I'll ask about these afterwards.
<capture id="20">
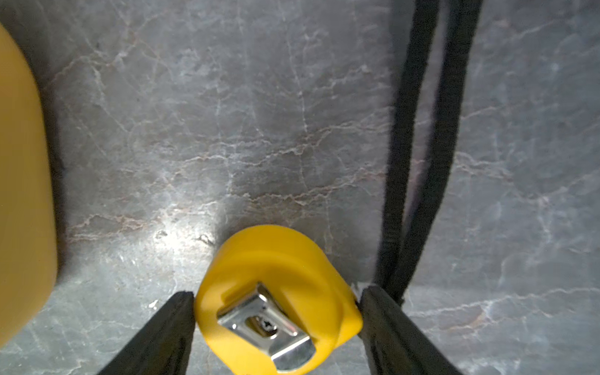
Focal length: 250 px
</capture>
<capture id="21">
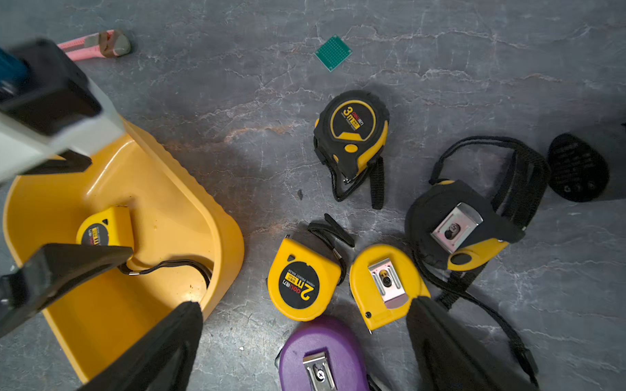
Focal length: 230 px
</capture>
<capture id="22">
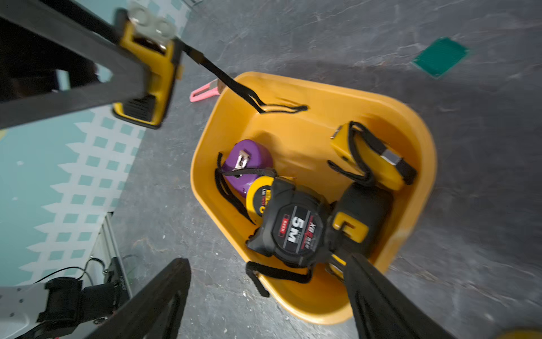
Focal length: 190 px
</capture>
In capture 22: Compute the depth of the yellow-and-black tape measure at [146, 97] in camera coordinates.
0.121 meters
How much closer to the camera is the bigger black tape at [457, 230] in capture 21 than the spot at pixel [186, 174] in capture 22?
0.223 meters
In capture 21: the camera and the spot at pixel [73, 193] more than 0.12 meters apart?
Yes
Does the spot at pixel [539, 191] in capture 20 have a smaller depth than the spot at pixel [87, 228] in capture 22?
Yes
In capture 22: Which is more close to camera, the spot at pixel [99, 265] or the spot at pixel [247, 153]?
The spot at pixel [247, 153]
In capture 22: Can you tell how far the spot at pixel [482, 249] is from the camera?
0.135 meters
